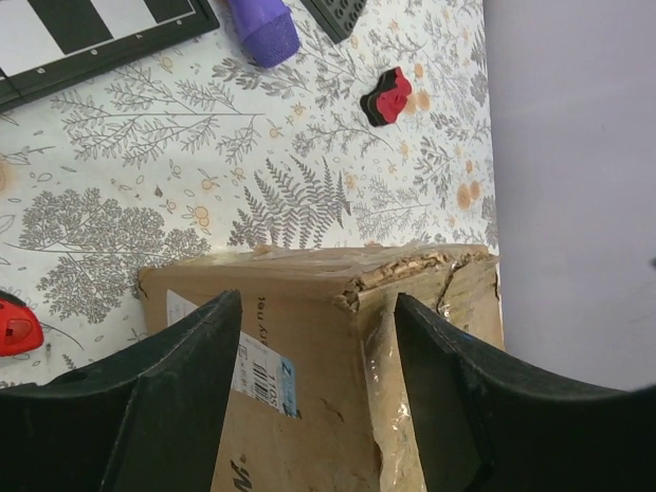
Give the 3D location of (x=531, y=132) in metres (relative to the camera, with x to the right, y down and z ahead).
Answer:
(0.346, -0.192, 0.709)

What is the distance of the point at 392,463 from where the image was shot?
149 mm

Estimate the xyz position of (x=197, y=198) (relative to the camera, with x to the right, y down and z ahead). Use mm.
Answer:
(-105, -38, 331)

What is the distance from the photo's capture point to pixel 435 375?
0.10 m

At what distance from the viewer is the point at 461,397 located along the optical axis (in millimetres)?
81

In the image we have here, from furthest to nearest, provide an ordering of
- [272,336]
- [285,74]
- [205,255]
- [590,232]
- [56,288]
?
[590,232] > [285,74] > [205,255] > [56,288] > [272,336]

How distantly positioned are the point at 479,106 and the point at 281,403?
25.37 inches

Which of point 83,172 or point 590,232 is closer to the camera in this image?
point 83,172

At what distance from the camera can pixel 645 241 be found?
0.61m

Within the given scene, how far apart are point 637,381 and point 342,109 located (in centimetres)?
60.0

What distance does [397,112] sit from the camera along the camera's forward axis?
48.7 centimetres

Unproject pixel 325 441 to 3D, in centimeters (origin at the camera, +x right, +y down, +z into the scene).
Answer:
(-0.1, 7.6, 15.9)

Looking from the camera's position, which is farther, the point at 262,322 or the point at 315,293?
the point at 262,322

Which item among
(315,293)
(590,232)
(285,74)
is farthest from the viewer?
(590,232)

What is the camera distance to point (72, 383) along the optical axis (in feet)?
0.23

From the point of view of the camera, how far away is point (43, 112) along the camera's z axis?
26.0 cm

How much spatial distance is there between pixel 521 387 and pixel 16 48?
301 millimetres

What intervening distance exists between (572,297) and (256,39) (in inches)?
24.61

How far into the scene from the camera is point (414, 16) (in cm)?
55.9

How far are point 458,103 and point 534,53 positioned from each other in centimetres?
19.4

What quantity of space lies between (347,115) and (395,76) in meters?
0.09

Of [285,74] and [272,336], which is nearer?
[272,336]

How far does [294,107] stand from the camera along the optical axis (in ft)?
1.33
